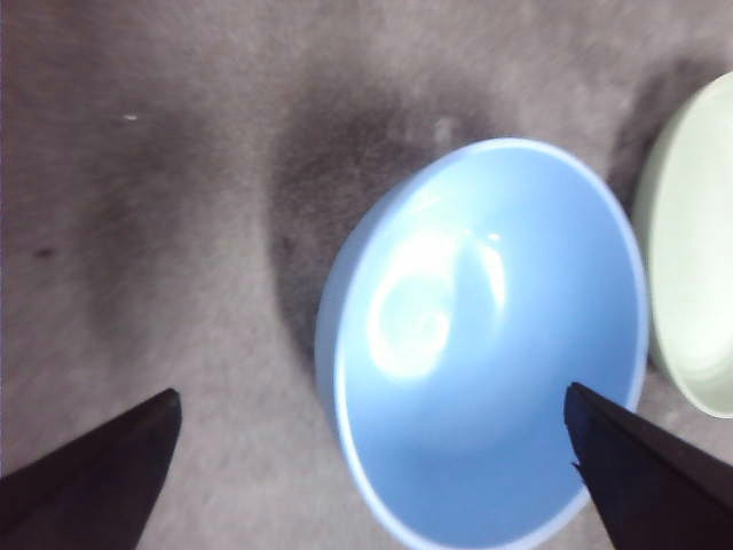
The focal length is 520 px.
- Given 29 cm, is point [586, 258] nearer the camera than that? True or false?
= true
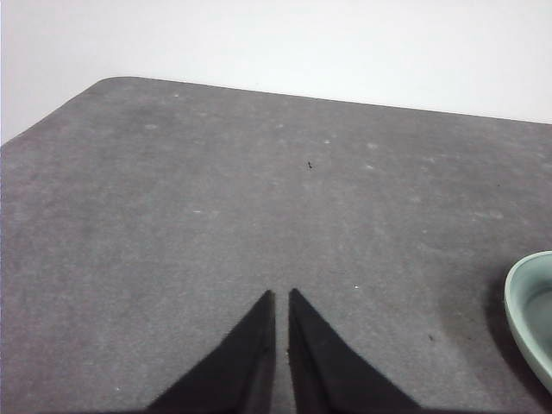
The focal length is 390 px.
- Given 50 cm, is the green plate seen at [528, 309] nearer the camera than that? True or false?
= true
